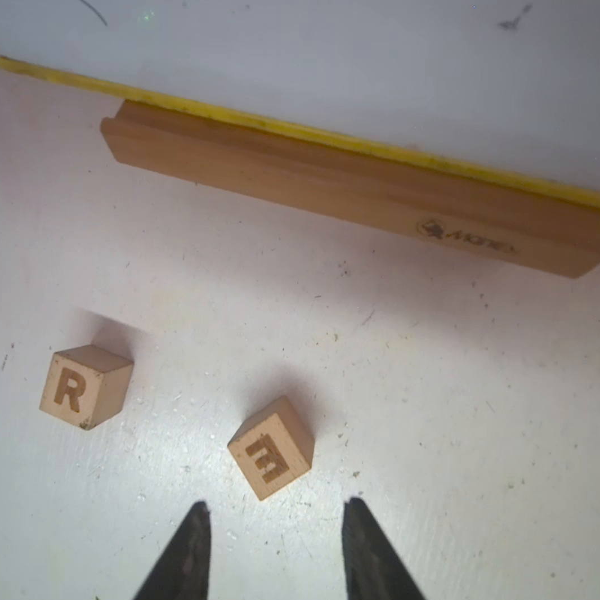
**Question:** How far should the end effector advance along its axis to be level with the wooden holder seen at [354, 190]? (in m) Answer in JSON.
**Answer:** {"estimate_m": 0.087}

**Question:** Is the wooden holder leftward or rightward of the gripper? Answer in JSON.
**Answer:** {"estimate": "right"}

